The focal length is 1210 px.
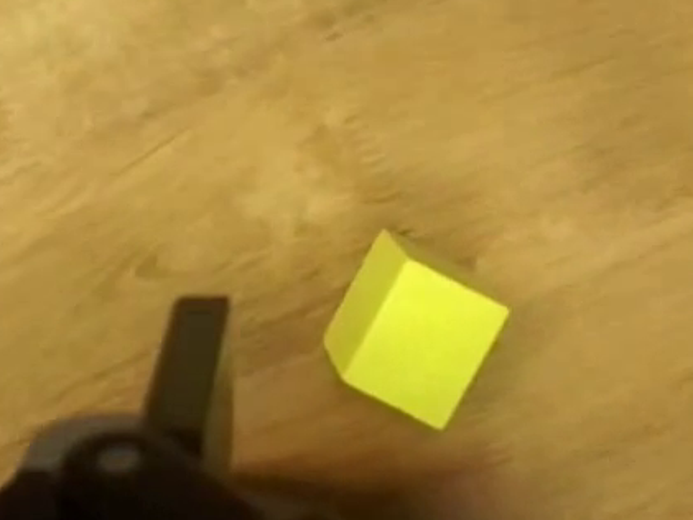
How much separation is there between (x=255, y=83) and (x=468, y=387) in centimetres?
9.7

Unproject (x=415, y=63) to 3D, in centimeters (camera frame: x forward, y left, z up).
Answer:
(30.2, -1.7, 5.0)

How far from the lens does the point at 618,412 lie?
322mm

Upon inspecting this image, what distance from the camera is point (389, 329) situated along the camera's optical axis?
286mm

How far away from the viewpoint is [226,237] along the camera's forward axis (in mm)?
310

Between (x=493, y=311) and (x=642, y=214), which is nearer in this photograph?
(x=493, y=311)

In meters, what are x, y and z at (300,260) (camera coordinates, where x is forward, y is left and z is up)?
(0.312, 0.012, 0.000)

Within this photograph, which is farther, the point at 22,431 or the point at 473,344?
the point at 22,431

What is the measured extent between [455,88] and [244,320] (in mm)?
81

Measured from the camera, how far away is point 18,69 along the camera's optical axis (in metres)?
0.301

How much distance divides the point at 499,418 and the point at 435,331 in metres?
0.047

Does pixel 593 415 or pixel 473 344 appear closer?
pixel 473 344

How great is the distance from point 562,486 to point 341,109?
116mm

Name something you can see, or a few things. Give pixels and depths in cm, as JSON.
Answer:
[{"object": "yellow block", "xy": [423, 343], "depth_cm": 28.8}]

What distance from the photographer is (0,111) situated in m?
0.304

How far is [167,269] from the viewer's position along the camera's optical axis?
31.2 centimetres

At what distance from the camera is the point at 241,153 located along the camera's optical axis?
12.06 inches

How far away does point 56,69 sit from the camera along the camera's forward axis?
0.989 feet
